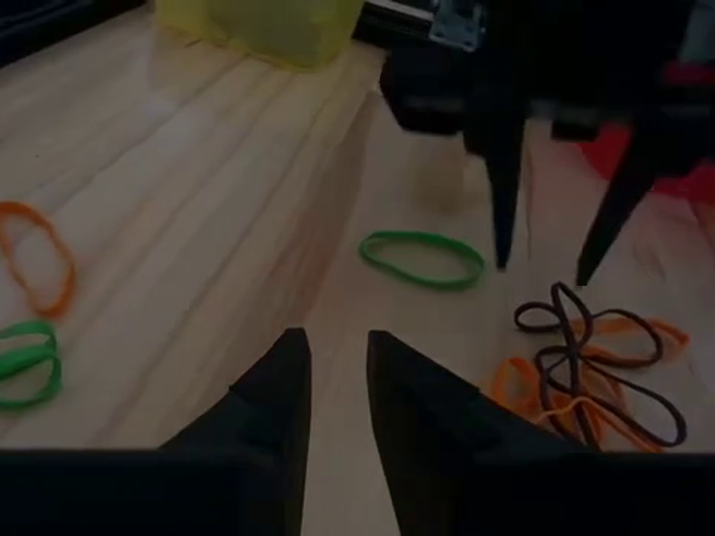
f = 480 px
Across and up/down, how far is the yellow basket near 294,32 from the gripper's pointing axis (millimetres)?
left 16, up 108

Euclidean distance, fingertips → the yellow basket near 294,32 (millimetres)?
373

